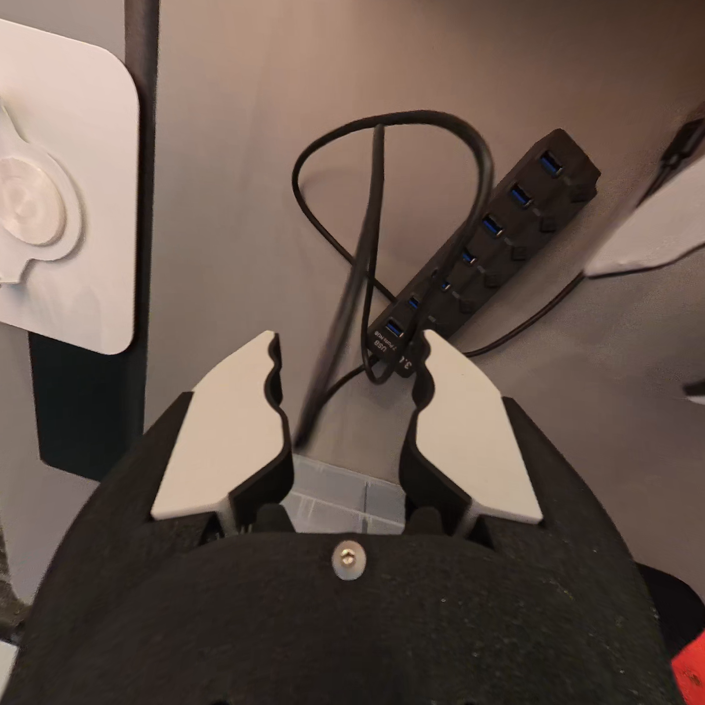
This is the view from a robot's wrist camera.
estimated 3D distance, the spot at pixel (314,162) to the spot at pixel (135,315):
20.1 cm.
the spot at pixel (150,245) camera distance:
24.0 cm.
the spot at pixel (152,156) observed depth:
21.9 cm.
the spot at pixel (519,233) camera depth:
18.6 cm.
